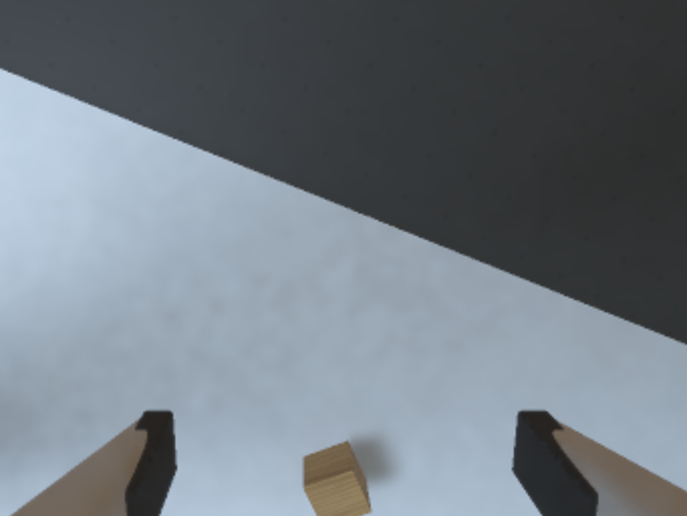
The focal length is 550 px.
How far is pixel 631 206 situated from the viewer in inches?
11.64

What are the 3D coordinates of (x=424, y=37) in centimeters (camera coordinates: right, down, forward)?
(3.6, -10.3, 26.8)

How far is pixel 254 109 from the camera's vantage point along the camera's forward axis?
10.61 inches

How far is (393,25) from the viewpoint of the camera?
0.872ft

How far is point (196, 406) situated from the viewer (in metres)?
0.304

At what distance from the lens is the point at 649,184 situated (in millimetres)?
294

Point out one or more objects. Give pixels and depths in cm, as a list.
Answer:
- block (335,484): 28.9 cm

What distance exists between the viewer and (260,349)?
0.979ft

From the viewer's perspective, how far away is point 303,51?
26.5 centimetres

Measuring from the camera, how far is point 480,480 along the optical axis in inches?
12.91

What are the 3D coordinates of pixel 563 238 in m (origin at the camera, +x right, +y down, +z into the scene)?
(0.111, -0.009, 0.297)
